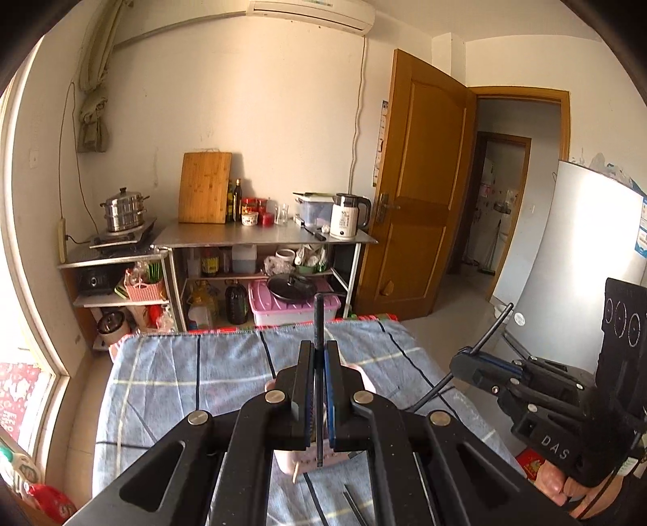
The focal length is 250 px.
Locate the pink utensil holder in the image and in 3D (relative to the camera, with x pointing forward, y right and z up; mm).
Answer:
(289,461), at (291, -45, -258)

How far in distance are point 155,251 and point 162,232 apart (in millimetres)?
246

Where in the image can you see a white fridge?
(574, 251)

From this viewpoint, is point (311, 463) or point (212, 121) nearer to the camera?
point (311, 463)

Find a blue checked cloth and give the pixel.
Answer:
(182, 372)

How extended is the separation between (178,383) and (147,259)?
2.725 feet

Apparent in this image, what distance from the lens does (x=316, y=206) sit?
4.707ft

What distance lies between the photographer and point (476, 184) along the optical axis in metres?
2.631

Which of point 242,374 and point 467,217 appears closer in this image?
point 242,374

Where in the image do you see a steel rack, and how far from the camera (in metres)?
(263, 239), 1.235 metres

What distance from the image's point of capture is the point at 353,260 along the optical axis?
146.9 centimetres

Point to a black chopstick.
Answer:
(318, 316)

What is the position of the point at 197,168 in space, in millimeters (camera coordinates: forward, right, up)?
(1257, -743, 696)

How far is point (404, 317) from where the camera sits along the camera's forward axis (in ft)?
6.498

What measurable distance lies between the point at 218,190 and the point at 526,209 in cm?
292.1

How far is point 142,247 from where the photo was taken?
1013mm

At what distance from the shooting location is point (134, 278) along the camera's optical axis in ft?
3.421

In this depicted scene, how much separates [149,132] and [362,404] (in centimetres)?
175.3

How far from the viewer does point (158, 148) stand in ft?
3.715

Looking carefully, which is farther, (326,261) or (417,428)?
(326,261)

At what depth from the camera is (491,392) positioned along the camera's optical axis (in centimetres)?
12.3

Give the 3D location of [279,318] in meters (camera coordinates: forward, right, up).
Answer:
(1.402, -0.237, -0.202)

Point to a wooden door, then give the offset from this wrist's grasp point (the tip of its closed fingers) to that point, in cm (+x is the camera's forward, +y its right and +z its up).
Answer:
(421, 194), offset (134.4, 66.2, 61.8)
